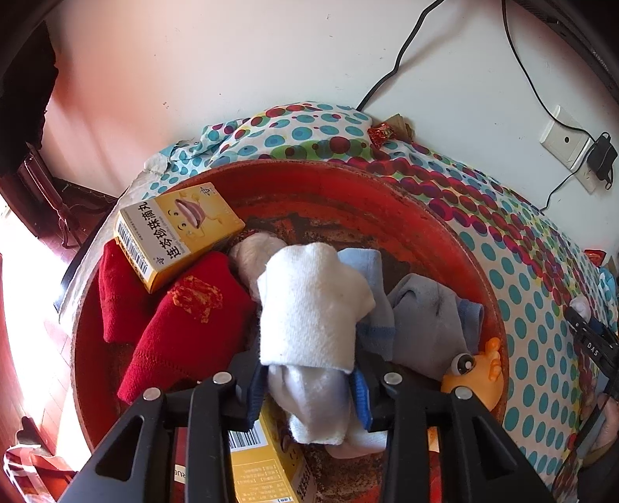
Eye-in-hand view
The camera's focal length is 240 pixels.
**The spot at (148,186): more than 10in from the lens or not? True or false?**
True.

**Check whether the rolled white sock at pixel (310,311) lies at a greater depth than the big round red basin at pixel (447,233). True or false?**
False.

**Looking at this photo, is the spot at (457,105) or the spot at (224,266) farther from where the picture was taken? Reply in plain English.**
the spot at (457,105)

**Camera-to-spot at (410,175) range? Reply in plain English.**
10.5in from the camera.

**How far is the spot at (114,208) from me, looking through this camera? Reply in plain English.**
Close to 15.5in.

